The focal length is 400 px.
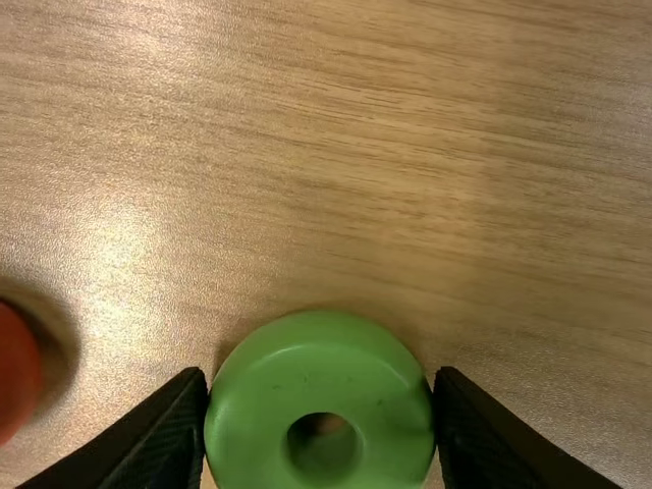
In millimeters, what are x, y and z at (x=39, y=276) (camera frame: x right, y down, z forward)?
(-71, 8, 99)

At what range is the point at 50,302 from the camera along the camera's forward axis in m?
0.099

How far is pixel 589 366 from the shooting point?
3.98 inches

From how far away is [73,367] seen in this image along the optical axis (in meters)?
0.102

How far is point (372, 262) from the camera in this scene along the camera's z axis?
0.321ft

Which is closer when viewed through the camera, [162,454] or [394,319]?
[162,454]

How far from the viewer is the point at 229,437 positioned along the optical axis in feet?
0.275

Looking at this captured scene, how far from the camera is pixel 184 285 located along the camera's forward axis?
99mm

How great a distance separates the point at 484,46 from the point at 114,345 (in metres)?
0.117

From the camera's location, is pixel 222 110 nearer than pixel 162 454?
No

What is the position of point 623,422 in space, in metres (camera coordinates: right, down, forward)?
(0.080, 0.046, 0.103)

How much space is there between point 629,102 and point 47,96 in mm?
139

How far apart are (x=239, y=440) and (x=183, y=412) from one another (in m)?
0.014

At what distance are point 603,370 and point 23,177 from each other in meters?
0.154

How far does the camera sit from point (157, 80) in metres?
0.093

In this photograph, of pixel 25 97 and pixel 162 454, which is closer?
pixel 162 454

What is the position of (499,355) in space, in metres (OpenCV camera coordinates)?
(0.046, 0.028, 0.101)

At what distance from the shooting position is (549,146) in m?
0.094

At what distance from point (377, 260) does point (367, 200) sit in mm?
15

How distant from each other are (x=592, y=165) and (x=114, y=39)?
11.8 centimetres

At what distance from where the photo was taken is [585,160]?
0.095 meters
